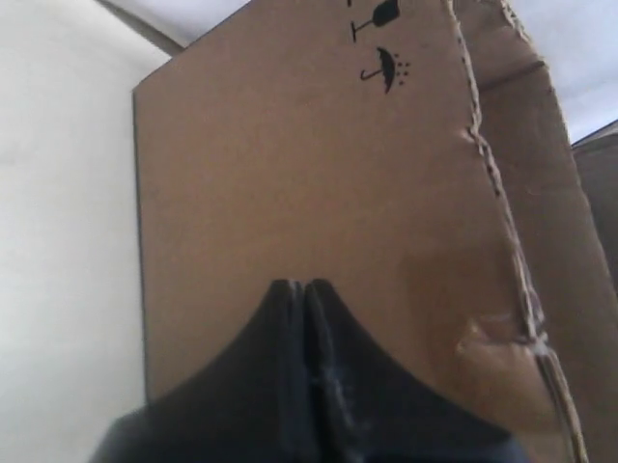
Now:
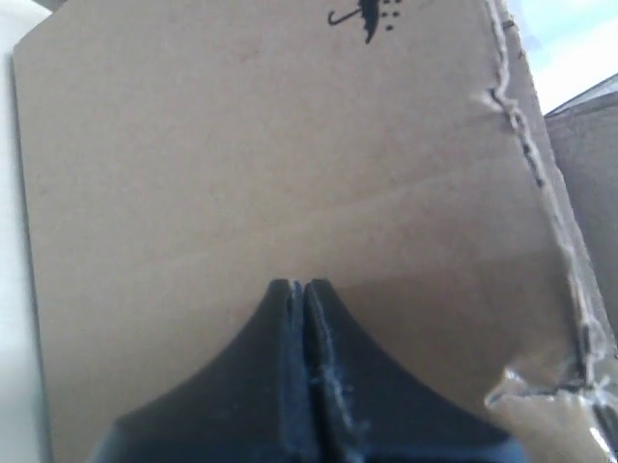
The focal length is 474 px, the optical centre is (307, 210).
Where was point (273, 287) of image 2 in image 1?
on the gripper
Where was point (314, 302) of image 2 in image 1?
on the gripper
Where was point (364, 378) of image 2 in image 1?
on the gripper
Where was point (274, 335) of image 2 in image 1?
on the gripper
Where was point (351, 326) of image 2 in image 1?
on the gripper
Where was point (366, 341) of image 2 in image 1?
on the gripper
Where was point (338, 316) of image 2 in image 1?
on the gripper
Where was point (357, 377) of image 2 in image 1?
on the gripper
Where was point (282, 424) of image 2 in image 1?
on the gripper
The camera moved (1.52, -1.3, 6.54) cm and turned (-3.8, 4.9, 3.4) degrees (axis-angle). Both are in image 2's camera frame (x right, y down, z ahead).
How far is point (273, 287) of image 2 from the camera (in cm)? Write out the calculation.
In image 1: it moves with the camera, so can't triangulate
Depth by eye ≈ 10.9 cm
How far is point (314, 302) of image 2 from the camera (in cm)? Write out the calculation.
In image 1: it moves with the camera, so can't triangulate
Depth by eye ≈ 10.2 cm
